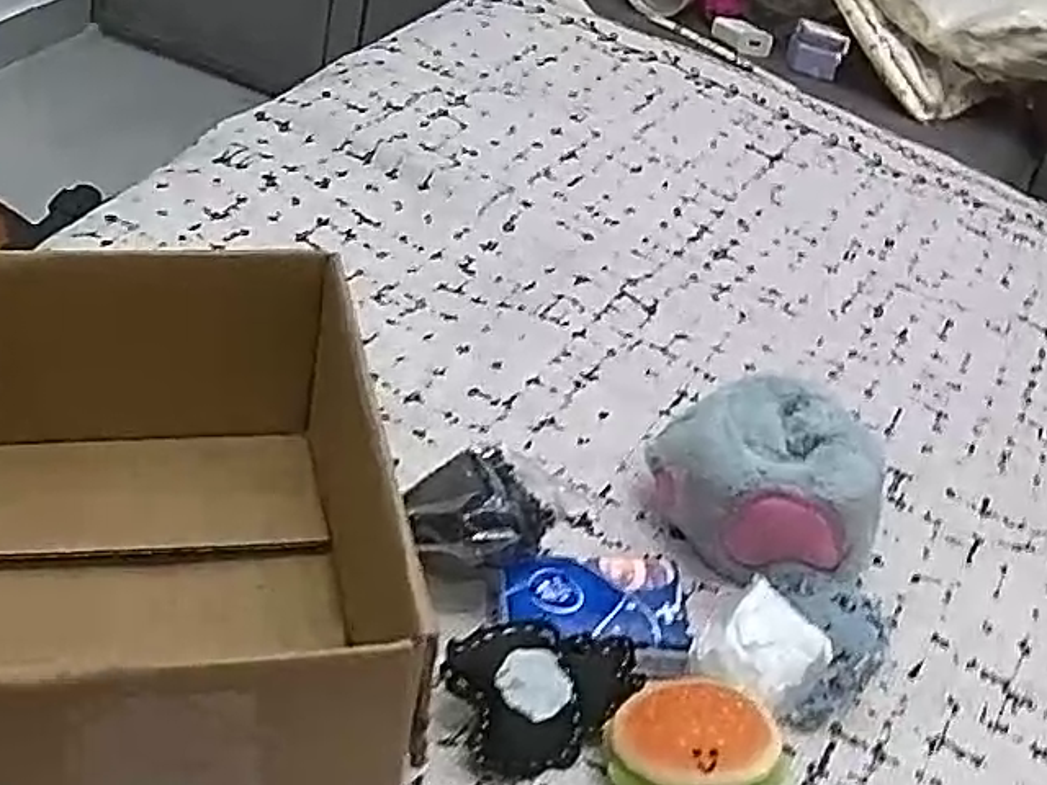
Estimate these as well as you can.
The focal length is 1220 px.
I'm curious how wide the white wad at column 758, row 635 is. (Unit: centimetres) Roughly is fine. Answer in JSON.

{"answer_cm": 4}

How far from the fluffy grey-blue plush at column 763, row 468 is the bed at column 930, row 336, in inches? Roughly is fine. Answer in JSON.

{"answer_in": 10}

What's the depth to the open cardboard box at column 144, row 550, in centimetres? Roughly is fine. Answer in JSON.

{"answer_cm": 46}

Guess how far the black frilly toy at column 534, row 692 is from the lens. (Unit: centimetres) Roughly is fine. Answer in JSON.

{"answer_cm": 41}

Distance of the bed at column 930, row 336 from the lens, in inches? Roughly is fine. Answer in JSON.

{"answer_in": 26}

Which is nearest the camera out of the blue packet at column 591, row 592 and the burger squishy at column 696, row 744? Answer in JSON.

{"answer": "burger squishy"}

